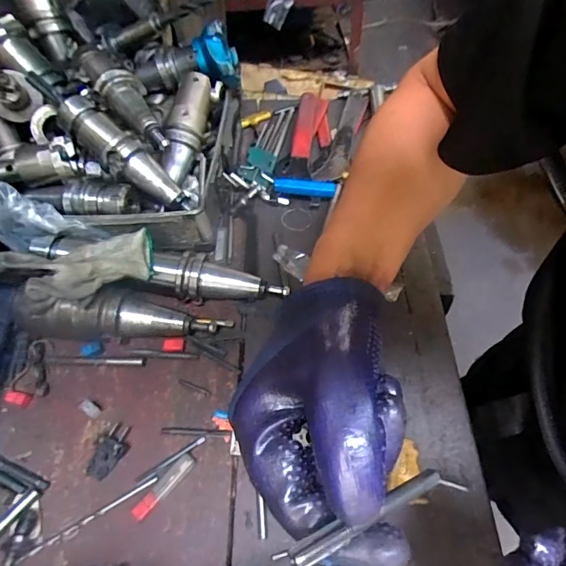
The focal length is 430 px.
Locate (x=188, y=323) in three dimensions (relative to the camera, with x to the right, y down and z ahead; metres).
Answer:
(-0.103, 0.044, 0.492)

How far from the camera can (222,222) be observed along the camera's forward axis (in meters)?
0.610

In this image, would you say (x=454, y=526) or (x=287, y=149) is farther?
(x=287, y=149)

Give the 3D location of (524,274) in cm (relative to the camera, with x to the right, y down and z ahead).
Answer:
(83.5, -2.9, 143.6)

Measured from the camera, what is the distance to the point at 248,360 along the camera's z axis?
489 mm

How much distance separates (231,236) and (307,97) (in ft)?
0.931

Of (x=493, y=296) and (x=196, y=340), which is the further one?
(x=493, y=296)

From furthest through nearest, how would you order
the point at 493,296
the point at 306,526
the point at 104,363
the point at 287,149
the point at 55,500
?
the point at 493,296 > the point at 287,149 > the point at 104,363 > the point at 55,500 > the point at 306,526

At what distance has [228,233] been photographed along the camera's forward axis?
591 mm

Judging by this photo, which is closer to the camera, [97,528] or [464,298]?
[97,528]

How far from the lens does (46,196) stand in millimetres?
549

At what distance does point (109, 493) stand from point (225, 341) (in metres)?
0.180

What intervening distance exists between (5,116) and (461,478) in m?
0.674

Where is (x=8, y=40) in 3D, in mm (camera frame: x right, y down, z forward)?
(-376, -335, 627)

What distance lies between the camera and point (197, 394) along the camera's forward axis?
474mm

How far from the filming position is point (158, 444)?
0.447m

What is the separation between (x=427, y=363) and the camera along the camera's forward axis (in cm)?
47.6

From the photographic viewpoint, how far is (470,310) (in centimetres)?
142.7

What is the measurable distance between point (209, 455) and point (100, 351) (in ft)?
0.581

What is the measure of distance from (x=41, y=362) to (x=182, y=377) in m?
0.157

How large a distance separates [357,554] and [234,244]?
1.492 feet

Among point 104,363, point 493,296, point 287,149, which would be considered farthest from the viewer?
point 493,296

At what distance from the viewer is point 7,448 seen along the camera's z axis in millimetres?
459
